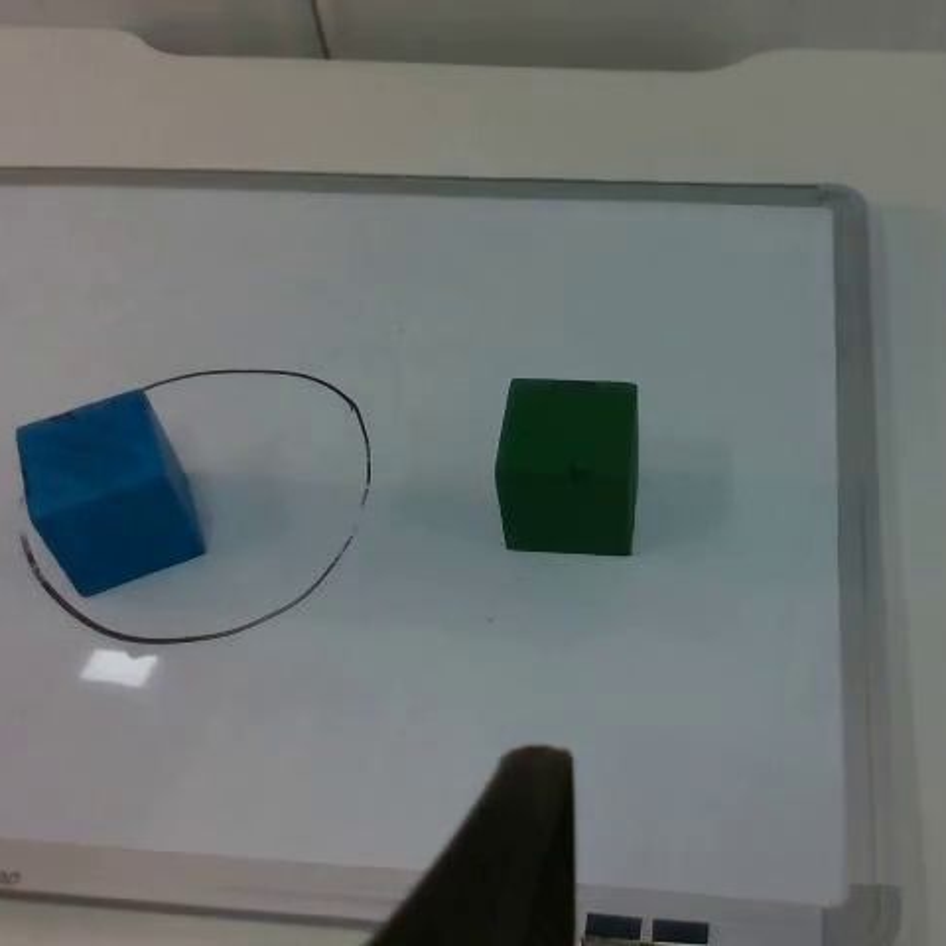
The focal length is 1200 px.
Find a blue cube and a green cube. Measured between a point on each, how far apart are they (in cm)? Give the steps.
Blue cube: pixel (107, 491), depth ~ 42.8 cm
Green cube: pixel (570, 468), depth ~ 42.5 cm
Difference across the image ~ 16.4 cm
Depth difference = 42.8 - 42.5 = 0.3 cm
Total distance = sqrt(difference across the image**2 + depth difference**2) = sqrt(16.4**2 + 0.3**2) = 16.4 cm
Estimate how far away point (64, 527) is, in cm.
43.2
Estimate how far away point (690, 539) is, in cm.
46.8
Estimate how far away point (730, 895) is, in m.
0.377
